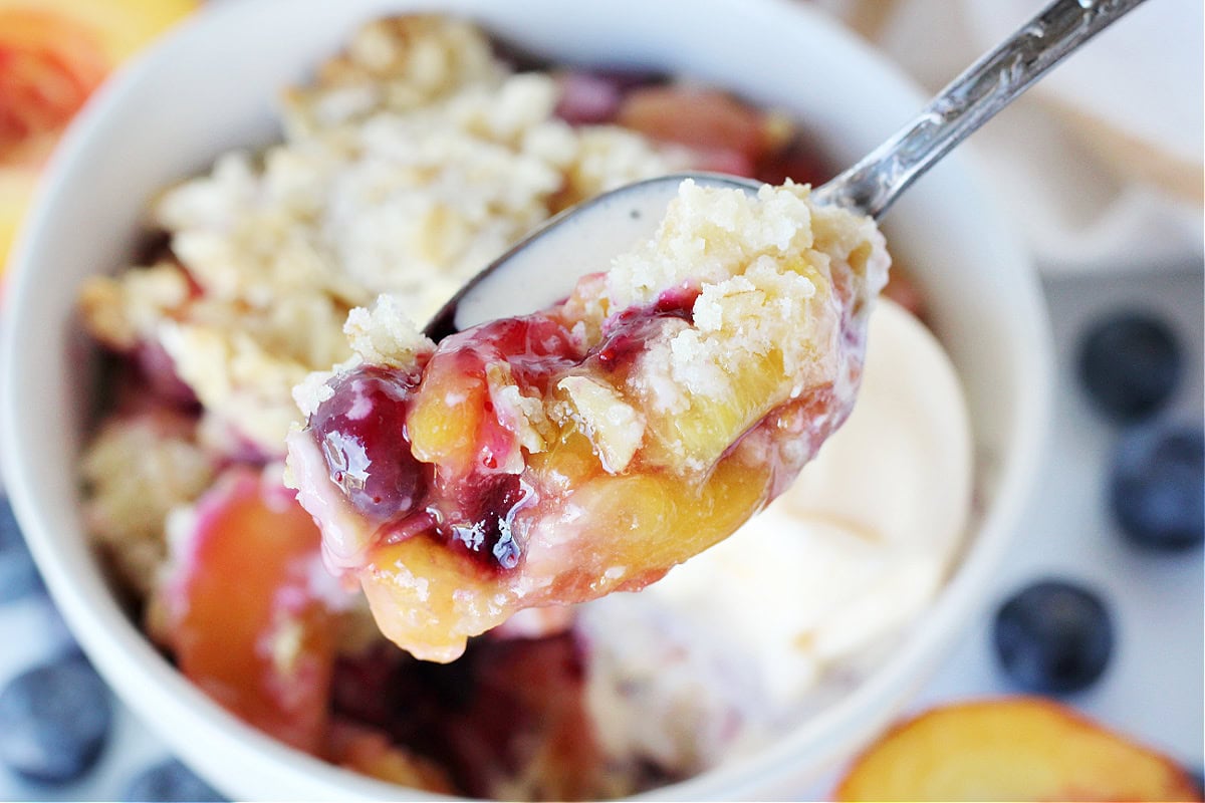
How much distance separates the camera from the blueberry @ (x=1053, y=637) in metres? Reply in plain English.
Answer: From the look of it, the blueberry @ (x=1053, y=637) is 0.225 metres from the camera.
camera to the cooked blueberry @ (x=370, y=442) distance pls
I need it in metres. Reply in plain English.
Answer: Along the camera's viewing axis, the cooked blueberry @ (x=370, y=442) is 0.147 metres out.
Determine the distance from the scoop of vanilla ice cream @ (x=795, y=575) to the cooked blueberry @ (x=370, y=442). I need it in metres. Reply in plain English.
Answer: distance from the scoop of vanilla ice cream @ (x=795, y=575) to the cooked blueberry @ (x=370, y=442) is roughly 0.068 metres
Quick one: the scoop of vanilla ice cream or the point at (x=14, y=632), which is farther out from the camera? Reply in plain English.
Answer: Out of the point at (x=14, y=632) and the scoop of vanilla ice cream, the one further from the camera is the point at (x=14, y=632).
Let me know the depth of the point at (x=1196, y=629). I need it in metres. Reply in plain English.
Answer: The estimated depth of the point at (x=1196, y=629) from the camera is 0.236 metres.
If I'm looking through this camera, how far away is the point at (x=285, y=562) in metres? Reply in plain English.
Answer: Relative to the camera, the point at (x=285, y=562) sits at a depth of 0.204 metres.
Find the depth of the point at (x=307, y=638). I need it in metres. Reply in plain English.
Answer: The distance from the camera to the point at (x=307, y=638) is 0.204 metres.
